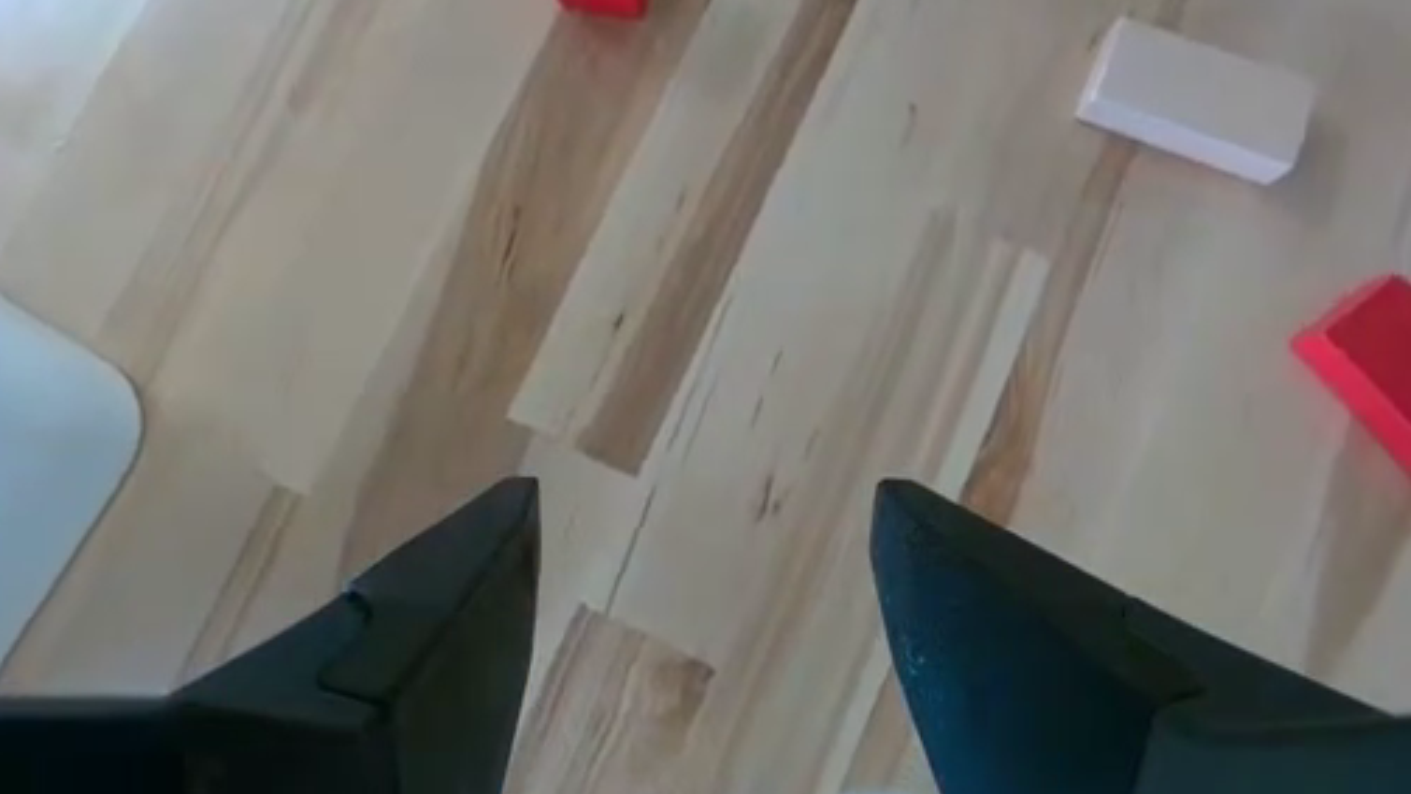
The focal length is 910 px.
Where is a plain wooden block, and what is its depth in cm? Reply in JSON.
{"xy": [1207, 105], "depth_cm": 26.7}
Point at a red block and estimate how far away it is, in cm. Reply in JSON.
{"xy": [1389, 354], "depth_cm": 25.0}
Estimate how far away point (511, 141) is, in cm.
29.3
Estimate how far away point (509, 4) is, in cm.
30.3
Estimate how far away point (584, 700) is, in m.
0.261
